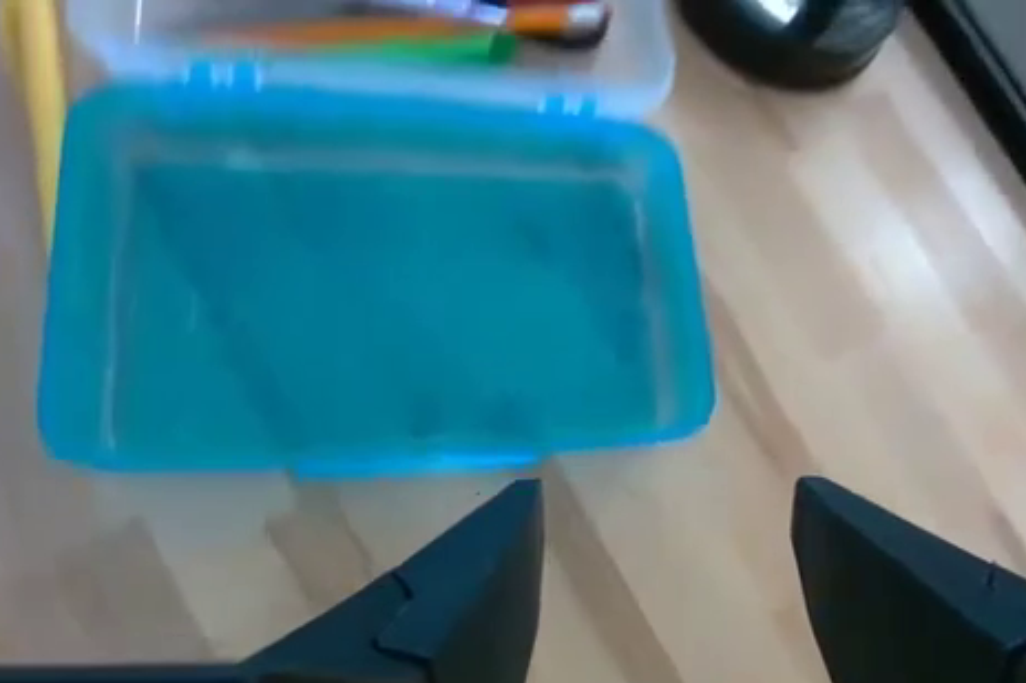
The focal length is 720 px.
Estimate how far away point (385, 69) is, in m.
0.26
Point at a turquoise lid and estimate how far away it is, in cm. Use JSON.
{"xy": [368, 279], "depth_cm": 27.7}
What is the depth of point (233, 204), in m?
0.27
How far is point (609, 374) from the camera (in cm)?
29.6
